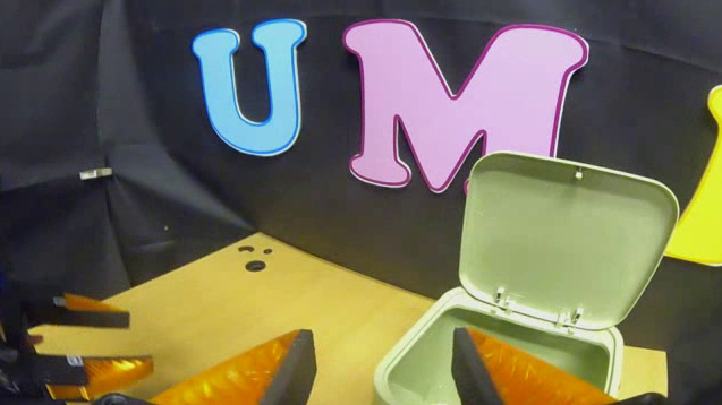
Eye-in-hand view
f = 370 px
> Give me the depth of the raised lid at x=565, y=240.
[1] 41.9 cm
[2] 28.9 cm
2
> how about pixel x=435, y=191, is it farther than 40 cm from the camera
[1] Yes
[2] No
1
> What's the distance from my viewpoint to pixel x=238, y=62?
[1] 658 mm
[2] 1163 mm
1
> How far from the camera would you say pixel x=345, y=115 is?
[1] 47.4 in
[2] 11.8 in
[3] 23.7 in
3
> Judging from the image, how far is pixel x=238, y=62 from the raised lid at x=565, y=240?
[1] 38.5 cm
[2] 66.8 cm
2
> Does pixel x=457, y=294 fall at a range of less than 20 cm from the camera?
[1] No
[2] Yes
1
